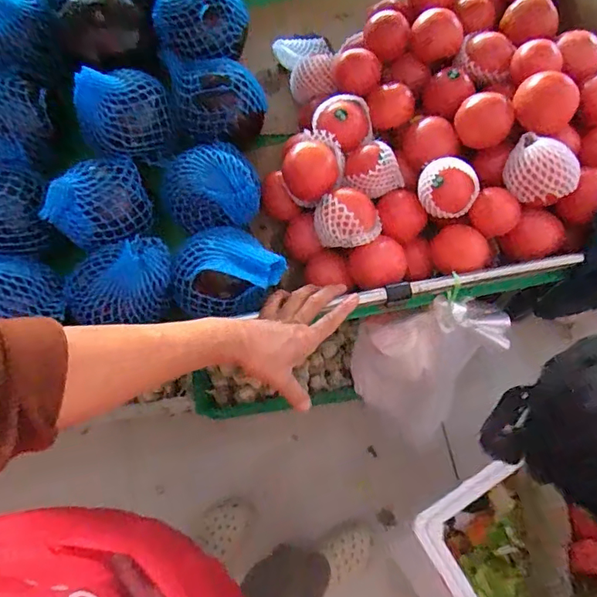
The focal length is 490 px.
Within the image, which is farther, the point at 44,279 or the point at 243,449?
the point at 243,449

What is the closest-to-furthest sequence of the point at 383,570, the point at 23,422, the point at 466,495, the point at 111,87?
1. the point at 23,422
2. the point at 111,87
3. the point at 466,495
4. the point at 383,570

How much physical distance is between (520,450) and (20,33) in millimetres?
845

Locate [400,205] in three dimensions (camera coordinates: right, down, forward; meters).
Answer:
(0.130, -0.120, 0.612)

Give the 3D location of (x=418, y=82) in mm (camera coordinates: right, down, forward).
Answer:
(169, -305, 666)

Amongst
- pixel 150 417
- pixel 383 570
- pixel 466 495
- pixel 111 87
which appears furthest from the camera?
pixel 150 417

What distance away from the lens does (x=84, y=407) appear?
0.368 m

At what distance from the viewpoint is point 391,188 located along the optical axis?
61.2 centimetres

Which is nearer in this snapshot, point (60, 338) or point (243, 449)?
point (60, 338)

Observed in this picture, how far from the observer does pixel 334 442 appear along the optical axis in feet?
4.262

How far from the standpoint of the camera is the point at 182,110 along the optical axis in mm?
620

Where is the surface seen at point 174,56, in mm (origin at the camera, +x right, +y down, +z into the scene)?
(-168, -329, 646)

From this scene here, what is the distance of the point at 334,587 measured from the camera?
1120mm

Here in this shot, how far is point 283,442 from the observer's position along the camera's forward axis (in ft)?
4.333

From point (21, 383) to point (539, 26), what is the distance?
74.1 cm

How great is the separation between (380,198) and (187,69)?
1.026ft

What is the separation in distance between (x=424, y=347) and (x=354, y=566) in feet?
2.321

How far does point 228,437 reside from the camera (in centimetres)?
131.5

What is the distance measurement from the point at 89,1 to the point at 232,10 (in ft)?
0.614

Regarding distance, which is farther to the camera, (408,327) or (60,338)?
(408,327)

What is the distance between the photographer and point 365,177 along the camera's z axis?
1.952ft

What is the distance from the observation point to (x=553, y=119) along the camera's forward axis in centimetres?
57.0

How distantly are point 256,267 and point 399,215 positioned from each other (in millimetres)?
199
